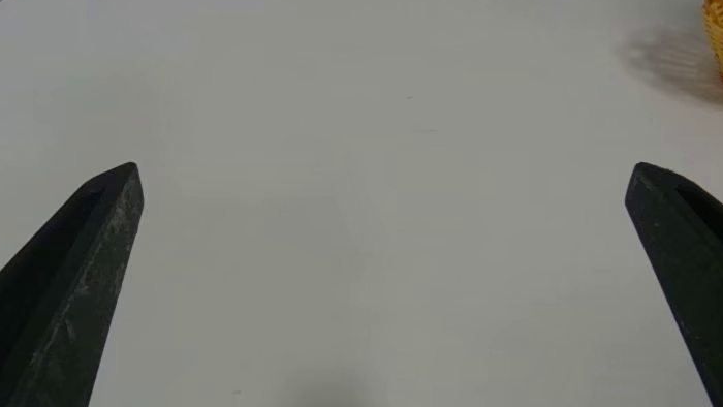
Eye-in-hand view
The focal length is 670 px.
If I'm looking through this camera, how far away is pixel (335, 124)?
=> 35.6cm
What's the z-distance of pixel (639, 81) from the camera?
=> 40.4cm
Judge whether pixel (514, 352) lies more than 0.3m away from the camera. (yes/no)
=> no
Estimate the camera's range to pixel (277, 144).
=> 33.8cm
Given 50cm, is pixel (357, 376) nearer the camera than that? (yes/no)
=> yes
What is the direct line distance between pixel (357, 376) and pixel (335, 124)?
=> 15.9cm
